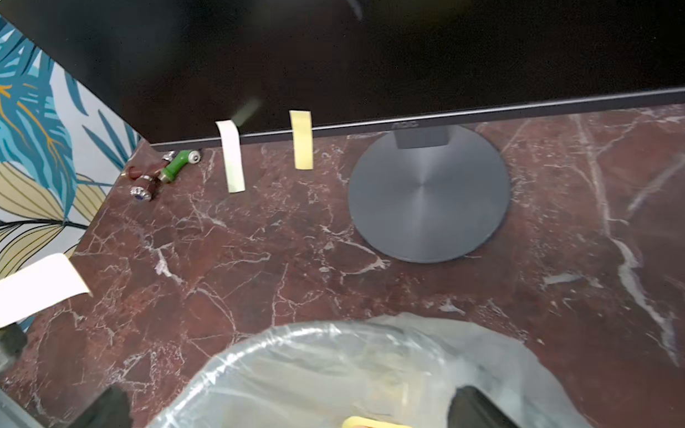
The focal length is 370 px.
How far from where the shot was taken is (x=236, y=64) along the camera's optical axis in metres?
0.302

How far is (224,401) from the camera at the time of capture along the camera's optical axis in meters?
0.201

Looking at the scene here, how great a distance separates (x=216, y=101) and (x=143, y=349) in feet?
1.220

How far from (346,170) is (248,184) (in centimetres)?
16.7

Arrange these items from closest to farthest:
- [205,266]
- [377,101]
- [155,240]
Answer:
[377,101], [205,266], [155,240]

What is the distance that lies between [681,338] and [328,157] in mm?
421

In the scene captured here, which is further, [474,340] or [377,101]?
[377,101]

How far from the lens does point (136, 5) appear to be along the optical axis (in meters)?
0.254

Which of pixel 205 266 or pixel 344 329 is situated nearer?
pixel 344 329

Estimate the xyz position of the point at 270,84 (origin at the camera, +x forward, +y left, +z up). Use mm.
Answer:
(322, 66, 108)

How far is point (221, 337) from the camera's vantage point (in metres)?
0.495

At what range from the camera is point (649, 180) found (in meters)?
0.457

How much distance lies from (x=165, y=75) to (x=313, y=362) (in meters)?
0.268

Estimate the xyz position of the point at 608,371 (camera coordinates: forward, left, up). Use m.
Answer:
(0.391, -0.238, -0.133)

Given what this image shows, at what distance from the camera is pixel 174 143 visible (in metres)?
0.424

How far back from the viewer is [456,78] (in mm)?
300

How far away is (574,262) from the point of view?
17.24 inches

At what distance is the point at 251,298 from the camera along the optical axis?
20.07 inches

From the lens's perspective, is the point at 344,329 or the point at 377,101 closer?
the point at 344,329

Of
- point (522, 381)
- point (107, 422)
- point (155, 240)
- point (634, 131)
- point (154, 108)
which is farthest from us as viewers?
point (155, 240)

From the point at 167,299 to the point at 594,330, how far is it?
52.6 cm

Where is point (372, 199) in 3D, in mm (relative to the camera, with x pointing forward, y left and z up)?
(518, -37, 20)

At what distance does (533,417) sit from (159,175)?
2.167 ft
